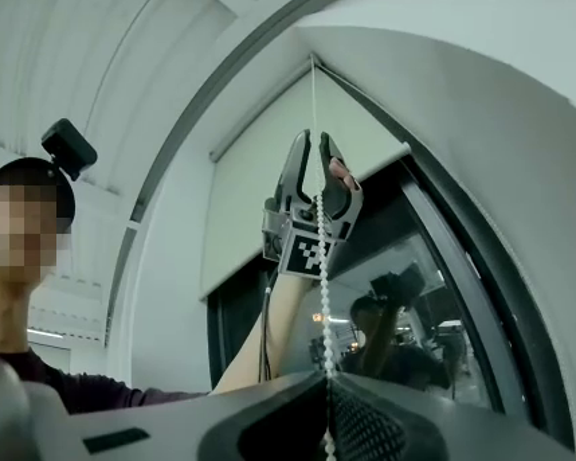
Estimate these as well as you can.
The point at 304,281 — depth? I need it in centimeters. Around 26 cm.
From this vantage point, how far off is the point at 203,215? I need it in centimeters. Estimated at 90 cm.
How far is the point at 159,336 from where the picture was taken? I need it in centimeters. Roughly 53 cm from the viewpoint.
Of the point at 345,143 and the point at 171,186, which is a longer way from the camera? The point at 171,186, I'd say.
Find the distance between the point at 191,210 and the camera. I need it in centimeters. Around 87 cm.
